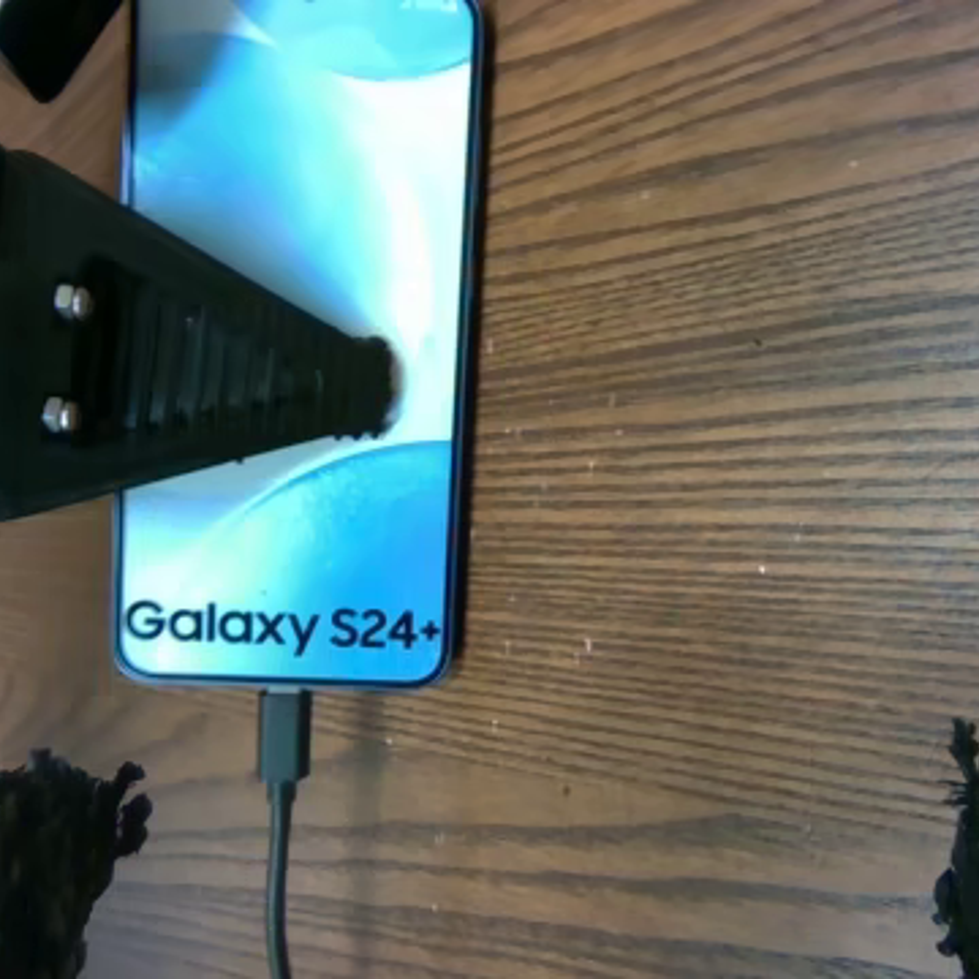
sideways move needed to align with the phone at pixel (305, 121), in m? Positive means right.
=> -0.054
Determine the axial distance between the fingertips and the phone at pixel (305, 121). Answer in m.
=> 0.141
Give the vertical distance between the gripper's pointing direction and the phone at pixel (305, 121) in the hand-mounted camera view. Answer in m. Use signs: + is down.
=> -0.064
